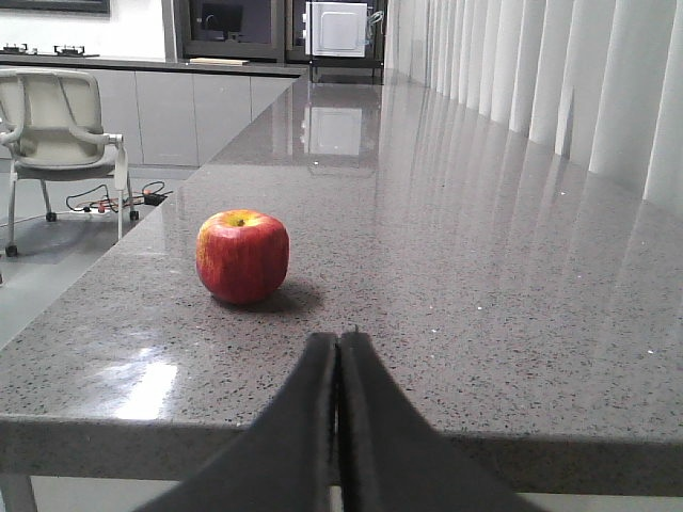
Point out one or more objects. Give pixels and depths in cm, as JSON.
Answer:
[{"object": "apple", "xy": [242, 256], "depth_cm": 38.5}, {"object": "grey countertop", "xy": [480, 267], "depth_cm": 49.9}]

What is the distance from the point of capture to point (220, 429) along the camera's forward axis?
28.3cm

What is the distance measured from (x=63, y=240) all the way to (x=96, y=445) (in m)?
2.828

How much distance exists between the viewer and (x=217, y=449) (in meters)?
0.291

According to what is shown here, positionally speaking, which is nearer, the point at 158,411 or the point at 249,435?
the point at 249,435

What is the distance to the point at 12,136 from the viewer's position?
242.1 cm

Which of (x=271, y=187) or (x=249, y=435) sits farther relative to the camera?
(x=271, y=187)

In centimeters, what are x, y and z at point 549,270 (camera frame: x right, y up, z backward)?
(19.5, -3.1, -49.7)

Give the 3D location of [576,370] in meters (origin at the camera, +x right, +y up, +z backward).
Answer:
(0.154, -0.087, -0.347)

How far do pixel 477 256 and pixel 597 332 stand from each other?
15.0 centimetres

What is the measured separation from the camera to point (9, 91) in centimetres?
238.5

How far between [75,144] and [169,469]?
8.603 ft

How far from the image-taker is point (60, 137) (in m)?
2.535

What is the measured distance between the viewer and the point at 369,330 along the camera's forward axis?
0.380 metres

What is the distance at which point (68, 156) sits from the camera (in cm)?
257.9

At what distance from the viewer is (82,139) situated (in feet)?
8.290

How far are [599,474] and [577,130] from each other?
32.26 inches

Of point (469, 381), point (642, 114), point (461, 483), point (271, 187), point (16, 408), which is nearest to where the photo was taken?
point (461, 483)
